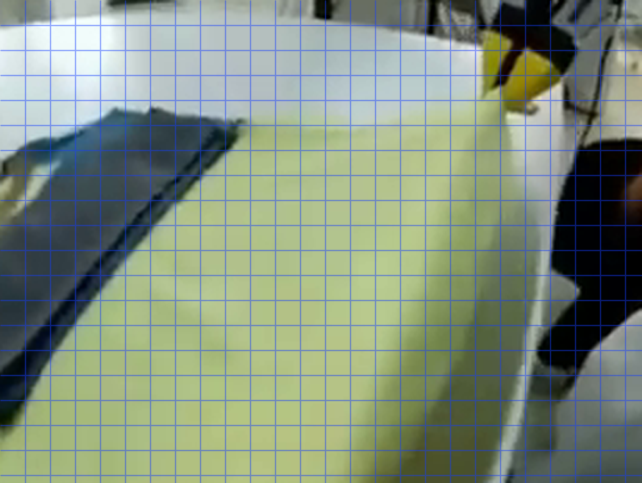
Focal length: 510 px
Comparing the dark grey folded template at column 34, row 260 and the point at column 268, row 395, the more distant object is the dark grey folded template at column 34, row 260.
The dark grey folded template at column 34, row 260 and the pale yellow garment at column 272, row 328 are 17 cm apart.
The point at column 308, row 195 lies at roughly 34 cm from the camera.
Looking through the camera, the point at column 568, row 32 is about 26 cm away.
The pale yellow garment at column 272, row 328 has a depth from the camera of 26 cm.
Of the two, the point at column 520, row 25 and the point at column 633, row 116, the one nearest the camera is the point at column 520, row 25.
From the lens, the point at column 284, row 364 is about 24 cm away.
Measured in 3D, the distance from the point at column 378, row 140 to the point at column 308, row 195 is 9 cm.
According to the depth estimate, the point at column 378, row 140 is 39 cm from the camera.
